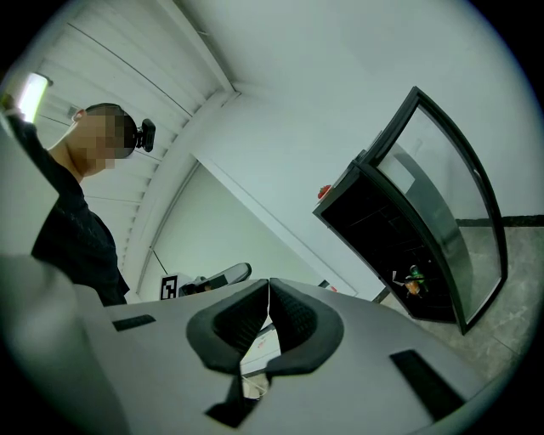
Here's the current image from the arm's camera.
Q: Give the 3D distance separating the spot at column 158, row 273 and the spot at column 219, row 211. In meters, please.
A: 1.74
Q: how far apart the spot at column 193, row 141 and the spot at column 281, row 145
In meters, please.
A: 1.15
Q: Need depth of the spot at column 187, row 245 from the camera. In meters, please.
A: 1.49
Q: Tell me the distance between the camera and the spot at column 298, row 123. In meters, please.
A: 1.05
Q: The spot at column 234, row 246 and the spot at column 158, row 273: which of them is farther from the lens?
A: spot at column 158, row 273
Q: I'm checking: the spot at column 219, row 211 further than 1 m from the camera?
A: Yes
